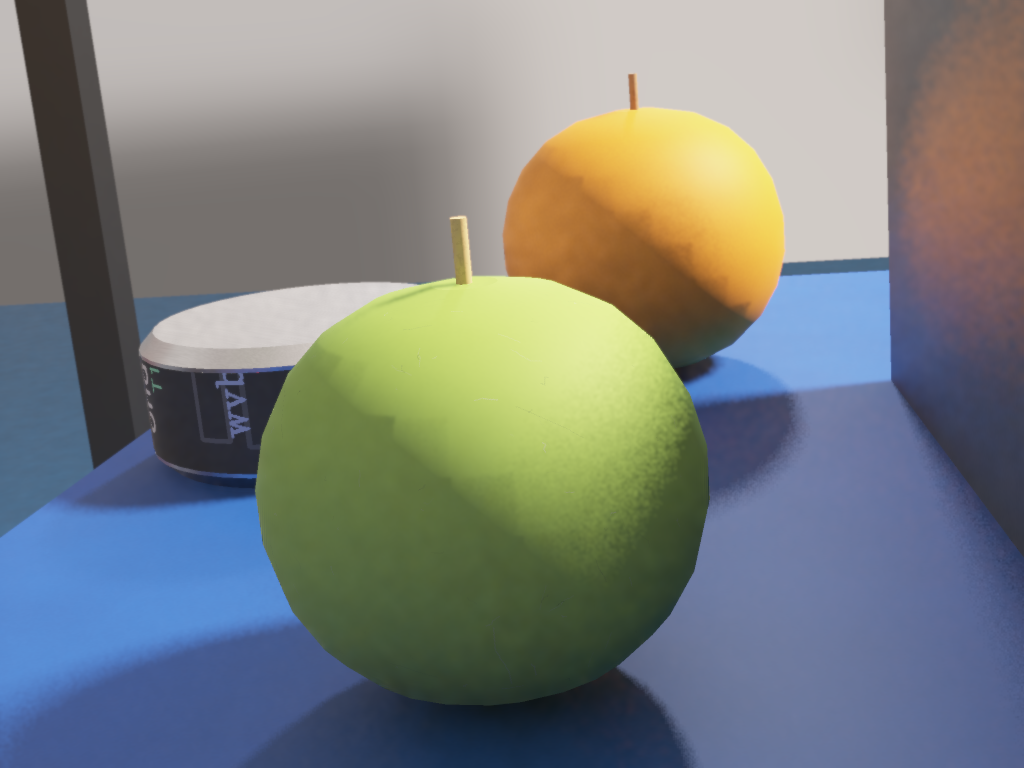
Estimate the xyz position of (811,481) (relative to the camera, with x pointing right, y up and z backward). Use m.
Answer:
(0.066, -0.022, -0.315)

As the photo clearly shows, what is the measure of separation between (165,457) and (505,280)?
16.3 cm

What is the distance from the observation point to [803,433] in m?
0.349

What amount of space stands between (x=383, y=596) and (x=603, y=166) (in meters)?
0.210

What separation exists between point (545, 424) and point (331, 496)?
0.104ft

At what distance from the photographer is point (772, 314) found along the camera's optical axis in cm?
47.9

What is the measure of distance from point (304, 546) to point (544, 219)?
0.202 meters

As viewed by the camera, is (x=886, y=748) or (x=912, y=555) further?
(x=912, y=555)

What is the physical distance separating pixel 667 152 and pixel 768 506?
0.397 feet

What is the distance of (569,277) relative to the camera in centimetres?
38.7

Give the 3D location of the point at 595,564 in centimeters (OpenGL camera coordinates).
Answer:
(1.2, -2.5, -19.7)

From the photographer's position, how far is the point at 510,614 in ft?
0.644

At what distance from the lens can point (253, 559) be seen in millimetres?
298

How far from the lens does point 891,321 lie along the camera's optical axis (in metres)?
0.382

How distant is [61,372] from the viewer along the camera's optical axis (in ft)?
13.049

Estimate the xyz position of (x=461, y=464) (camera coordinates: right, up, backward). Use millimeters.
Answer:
(-7, -11, -193)

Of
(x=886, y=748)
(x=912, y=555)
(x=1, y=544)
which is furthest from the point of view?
(x=1, y=544)

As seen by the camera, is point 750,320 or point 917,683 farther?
point 750,320

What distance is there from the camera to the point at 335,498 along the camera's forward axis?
19.8 centimetres

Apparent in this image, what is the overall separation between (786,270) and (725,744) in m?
4.393

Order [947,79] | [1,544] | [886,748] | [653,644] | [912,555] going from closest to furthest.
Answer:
[886,748], [653,644], [912,555], [947,79], [1,544]

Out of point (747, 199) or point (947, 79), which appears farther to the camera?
point (747, 199)

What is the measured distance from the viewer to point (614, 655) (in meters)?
0.210
